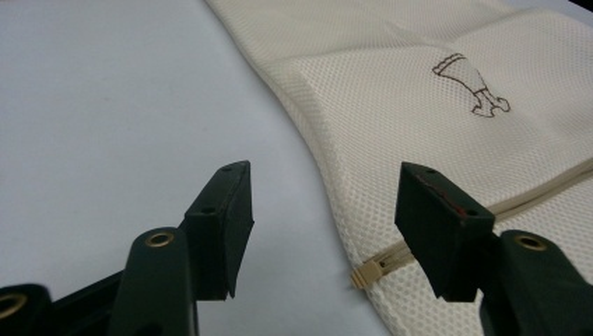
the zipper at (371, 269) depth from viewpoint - 159 mm
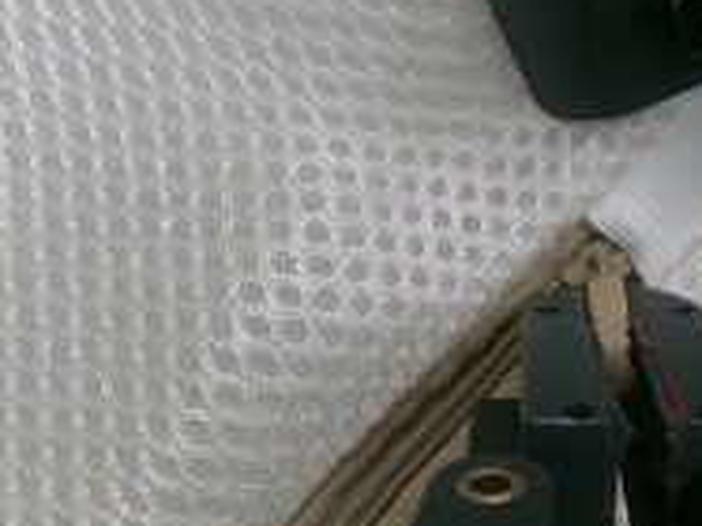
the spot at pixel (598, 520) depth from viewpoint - 69 mm
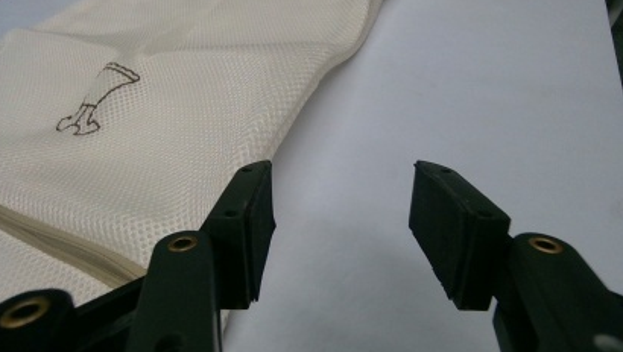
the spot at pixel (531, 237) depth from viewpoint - 73 mm
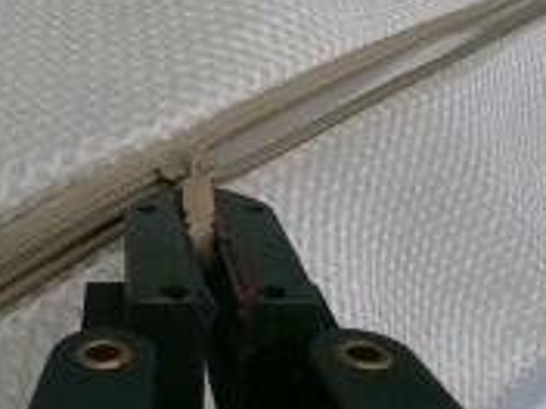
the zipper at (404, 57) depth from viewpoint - 189 mm
